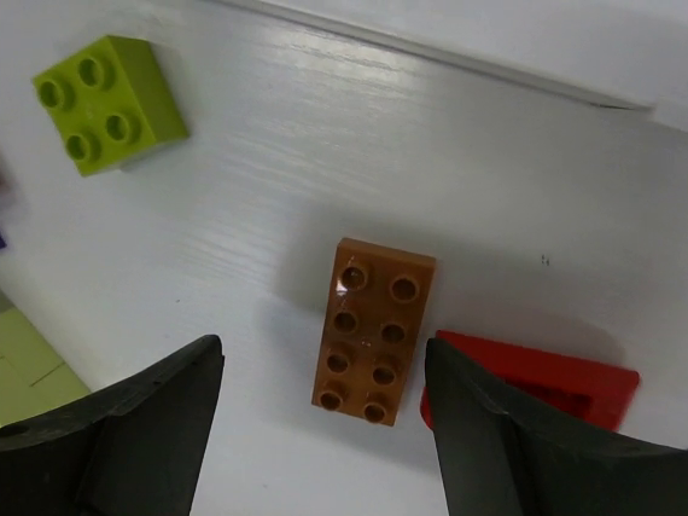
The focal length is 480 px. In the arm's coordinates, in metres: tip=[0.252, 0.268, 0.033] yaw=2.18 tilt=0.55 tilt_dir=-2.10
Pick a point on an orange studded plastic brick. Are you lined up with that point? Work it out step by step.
Orange studded plastic brick: pixel (382, 284)
Spot straight below the gripper: (330, 333)
Gap right in the image ≈ 0.017 m
Gap up in the image ≈ 0.019 m
Image right, in the arm's axes = (cos(yaw), sin(yaw)) = (cos(2.18), sin(2.18)) = (-0.572, 0.820)
Image up, in the arm's axes = (-sin(yaw), cos(yaw)) = (-0.820, -0.572)
Move = gap right × image right + gap up × image up = 0.017 × (-0.572, 0.820) + 0.019 × (-0.820, -0.572) = (-0.025, 0.003) m
New position = tip + move = (0.252, 0.268) + (-0.025, 0.003) = (0.227, 0.271) m
Length of the move = √((-0.025)² + 0.003²) = 0.025 m
Lined up (within 0.02 m)? 0.025 ≥ 0.02, so no
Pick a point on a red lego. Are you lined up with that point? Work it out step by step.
Red lego: pixel (593, 392)
Spot straight below the gripper: (330, 333)
Gap right in the image ≈ 0.082 m
Gap up in the image ≈ -0.007 m
Image right, in the arm's axes = (cos(yaw), sin(yaw)) = (cos(2.18), sin(2.18)) = (-0.572, 0.820)
Image up, in the arm's axes = (-sin(yaw), cos(yaw)) = (-0.820, -0.572)
Move = gap right × image right + gap up × image up = 0.082 × (-0.572, 0.820) + (-0.007) × (-0.820, -0.572) = (-0.041, 0.071) m
New position = tip + move = (0.252, 0.268) + (-0.041, 0.071) = (0.211, 0.339) m
Length of the move = √((-0.041)² + 0.071²) = 0.082 m
Lined up (within 0.02 m)? 0.082 ≥ 0.02, so no
